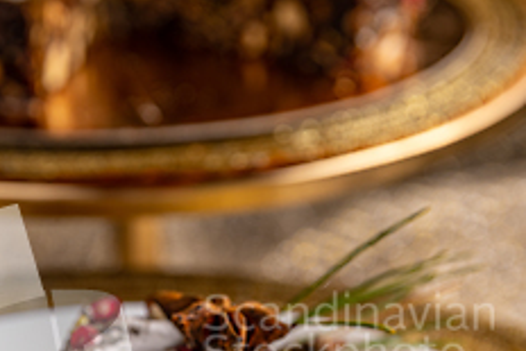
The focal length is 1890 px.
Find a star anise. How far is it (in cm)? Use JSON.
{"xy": [221, 322], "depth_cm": 42.0}
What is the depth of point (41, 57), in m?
0.615
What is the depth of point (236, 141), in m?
0.541
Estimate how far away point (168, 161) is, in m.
0.531
